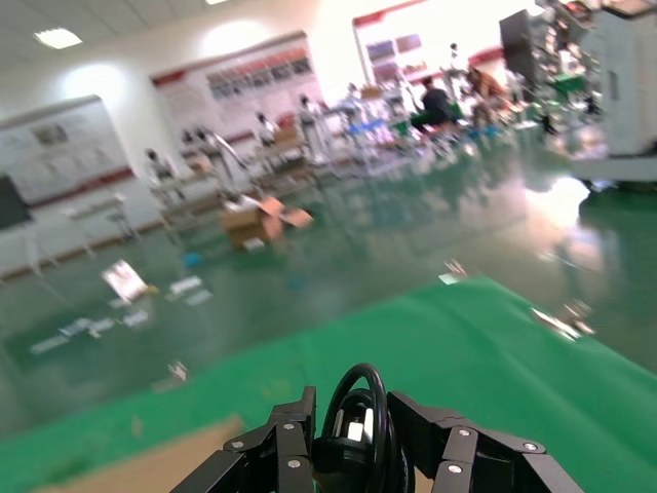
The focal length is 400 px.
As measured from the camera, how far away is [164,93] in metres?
6.716

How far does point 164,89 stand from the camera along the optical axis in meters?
6.709

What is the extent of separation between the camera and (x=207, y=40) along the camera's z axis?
6.591 metres

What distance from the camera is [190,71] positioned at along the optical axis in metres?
6.661

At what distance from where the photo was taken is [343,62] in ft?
22.493

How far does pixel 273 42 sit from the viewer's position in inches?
263.68

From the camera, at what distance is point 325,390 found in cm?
60.2

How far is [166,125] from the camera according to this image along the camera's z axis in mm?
6779
